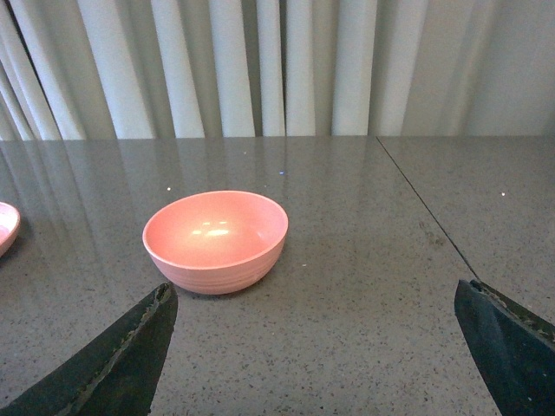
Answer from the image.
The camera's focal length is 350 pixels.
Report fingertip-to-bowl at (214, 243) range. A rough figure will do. around 30 cm
